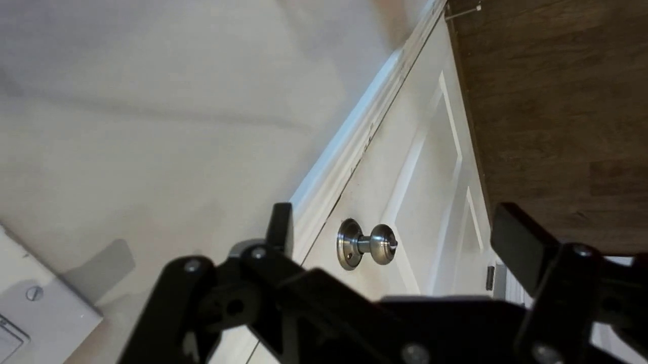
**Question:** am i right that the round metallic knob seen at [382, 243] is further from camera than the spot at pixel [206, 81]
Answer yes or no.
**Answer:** Yes.

